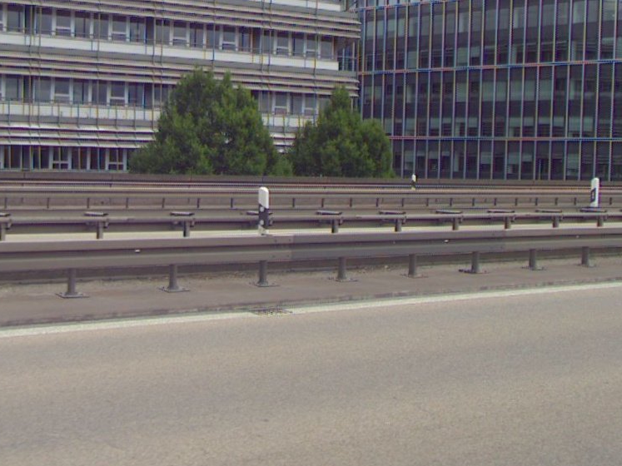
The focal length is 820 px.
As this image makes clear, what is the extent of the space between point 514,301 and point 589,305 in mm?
797

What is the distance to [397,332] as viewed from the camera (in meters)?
8.12

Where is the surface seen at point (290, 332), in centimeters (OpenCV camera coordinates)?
(-21, 88, 781)

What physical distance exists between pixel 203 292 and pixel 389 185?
23.4 metres

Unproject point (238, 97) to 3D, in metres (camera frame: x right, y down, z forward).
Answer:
(-3.35, -5.98, 37.74)

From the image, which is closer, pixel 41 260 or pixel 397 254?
pixel 41 260

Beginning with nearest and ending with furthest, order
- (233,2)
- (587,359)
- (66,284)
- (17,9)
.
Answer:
(587,359)
(66,284)
(17,9)
(233,2)

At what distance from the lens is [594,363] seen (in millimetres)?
7268

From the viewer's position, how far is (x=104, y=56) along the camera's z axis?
51.0 meters

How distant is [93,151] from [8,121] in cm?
1517

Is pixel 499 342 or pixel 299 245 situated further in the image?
pixel 299 245

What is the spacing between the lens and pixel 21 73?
162 feet

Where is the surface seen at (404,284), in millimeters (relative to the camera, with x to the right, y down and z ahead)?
(1138, 623, 11079)

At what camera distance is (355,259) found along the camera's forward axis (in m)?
12.6

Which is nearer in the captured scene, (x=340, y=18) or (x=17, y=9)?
(x=17, y=9)

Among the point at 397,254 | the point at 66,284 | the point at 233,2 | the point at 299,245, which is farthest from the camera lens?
the point at 233,2

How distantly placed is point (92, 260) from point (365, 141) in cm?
3480

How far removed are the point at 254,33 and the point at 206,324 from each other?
175 feet

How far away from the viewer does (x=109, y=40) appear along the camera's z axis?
52.5 m

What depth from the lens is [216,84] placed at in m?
37.5

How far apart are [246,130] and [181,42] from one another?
21.5 meters

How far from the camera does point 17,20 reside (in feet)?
160

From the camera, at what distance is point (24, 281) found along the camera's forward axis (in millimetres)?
9191
